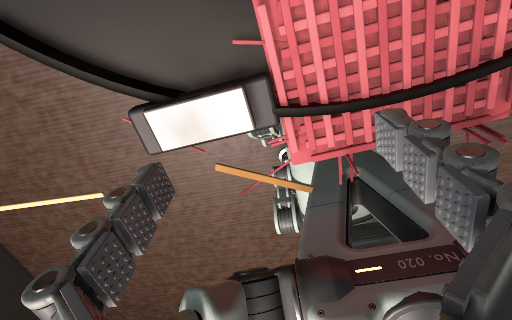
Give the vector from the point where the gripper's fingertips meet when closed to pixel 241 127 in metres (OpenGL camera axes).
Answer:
(-0.026, 0.044, -0.237)

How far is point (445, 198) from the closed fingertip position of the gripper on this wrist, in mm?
84

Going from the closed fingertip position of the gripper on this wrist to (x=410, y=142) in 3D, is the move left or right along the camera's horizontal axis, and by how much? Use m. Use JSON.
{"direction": "right", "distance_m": 0.054}

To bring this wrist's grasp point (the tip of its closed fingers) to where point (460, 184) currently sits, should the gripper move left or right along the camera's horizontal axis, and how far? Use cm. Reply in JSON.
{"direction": "right", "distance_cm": 5.4}

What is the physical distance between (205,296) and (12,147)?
1518 millimetres

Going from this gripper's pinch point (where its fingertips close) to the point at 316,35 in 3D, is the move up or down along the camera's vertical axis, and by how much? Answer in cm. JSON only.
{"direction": "up", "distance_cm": 16.0}

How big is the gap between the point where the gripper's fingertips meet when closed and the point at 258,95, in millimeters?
249

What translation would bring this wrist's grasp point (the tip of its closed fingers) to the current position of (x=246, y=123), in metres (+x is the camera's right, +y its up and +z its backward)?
(-0.019, 0.049, -0.234)

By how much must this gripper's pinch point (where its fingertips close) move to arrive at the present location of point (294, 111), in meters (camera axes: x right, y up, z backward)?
(0.050, 0.068, -0.243)

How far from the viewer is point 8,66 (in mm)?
1134

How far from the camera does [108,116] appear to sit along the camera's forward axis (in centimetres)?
123.4

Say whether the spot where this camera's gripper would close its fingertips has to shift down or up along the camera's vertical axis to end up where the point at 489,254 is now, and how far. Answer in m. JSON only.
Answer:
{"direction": "down", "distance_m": 0.023}

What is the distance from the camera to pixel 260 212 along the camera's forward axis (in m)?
1.491

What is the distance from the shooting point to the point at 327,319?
12.80 inches

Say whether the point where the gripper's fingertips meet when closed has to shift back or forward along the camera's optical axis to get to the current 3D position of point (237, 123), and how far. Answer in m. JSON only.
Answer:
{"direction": "forward", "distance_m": 0.234}

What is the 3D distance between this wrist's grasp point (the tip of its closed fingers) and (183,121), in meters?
0.262

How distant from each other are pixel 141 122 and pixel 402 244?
42.1cm

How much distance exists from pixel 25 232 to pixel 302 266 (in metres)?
1.895

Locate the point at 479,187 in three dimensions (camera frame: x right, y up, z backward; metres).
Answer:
(0.063, -0.008, -0.076)

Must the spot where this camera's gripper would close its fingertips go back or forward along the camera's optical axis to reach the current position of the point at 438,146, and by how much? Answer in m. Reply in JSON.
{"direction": "back", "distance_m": 0.053}
